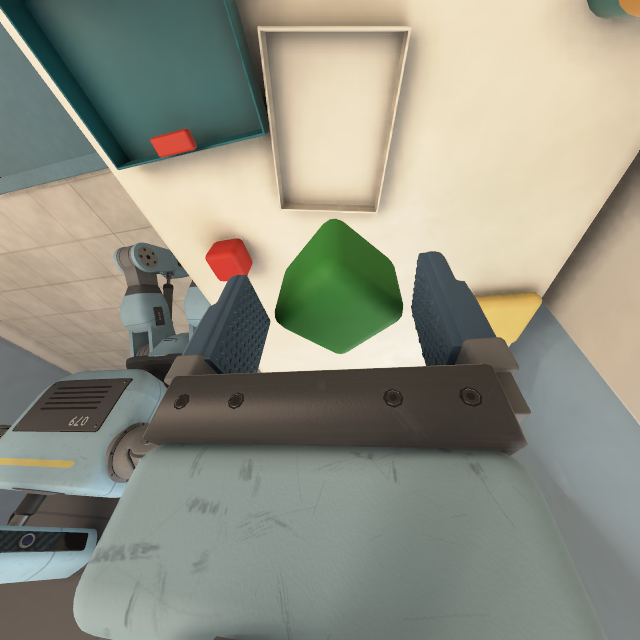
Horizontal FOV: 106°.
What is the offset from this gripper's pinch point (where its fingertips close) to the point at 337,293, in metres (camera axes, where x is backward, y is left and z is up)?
(0.012, -0.002, -0.002)

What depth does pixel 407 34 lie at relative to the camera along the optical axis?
0.232 metres

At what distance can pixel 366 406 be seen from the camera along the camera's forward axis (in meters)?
0.060

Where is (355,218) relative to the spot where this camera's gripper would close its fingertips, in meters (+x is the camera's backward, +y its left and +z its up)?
(-0.265, -0.052, 0.153)

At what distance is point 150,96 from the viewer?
0.294m

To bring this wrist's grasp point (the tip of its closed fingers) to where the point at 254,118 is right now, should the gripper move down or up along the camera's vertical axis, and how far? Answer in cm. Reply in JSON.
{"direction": "up", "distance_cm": 24.1}

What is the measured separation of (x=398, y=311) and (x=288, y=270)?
7.5 centimetres

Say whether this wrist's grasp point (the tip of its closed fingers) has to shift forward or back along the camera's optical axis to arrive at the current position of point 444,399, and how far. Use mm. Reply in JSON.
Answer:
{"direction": "back", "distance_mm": 73}

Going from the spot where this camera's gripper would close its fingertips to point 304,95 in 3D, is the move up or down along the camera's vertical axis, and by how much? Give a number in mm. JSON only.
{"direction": "up", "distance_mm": 253}

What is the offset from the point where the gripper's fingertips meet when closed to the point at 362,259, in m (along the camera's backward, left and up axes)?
(0.002, -0.016, 0.018)

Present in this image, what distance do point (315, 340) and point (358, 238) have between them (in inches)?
2.62

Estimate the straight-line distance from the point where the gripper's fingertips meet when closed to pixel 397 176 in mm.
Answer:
308

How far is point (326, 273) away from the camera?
0.113 metres

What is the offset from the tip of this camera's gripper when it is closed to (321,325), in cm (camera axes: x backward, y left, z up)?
(-0.8, 0.6, -1.8)

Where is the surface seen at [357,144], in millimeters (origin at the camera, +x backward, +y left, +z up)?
(-317, -50, 233)

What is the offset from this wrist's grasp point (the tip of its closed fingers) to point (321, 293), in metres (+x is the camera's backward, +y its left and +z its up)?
(0.011, 0.006, -0.002)

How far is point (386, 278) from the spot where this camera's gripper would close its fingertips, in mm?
33

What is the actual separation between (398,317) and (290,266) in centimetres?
7.7

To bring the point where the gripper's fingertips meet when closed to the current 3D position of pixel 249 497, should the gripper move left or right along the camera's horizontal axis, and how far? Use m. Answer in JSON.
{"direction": "left", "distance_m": 0.022}

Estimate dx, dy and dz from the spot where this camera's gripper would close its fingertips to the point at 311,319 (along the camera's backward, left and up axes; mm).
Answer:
(-4, 12, -15)
